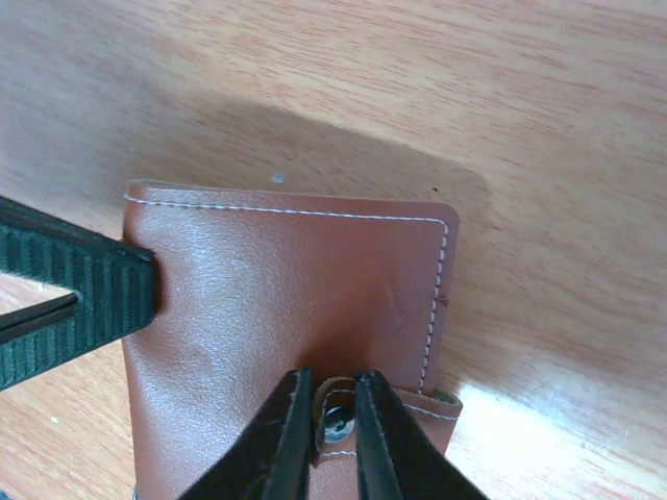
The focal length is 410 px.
> What's the camera's distance to the point at [378, 185]?
[A] 23.6 centimeters
[B] 15.6 centimeters
[C] 10.3 centimeters
[C]
> Pick the nearer of the point at [319, 29] and the point at [19, 440].
[A] the point at [319, 29]
[B] the point at [19, 440]
[A]
> How far does the camera sit from the point at [313, 84]?
[A] 10.4 centimeters
[B] 21.6 centimeters
[C] 7.2 centimeters
[D] 14.9 centimeters
[A]
> closer to camera: the point at [478, 470] or the point at [56, 68]?
[A] the point at [478, 470]
[B] the point at [56, 68]
[A]
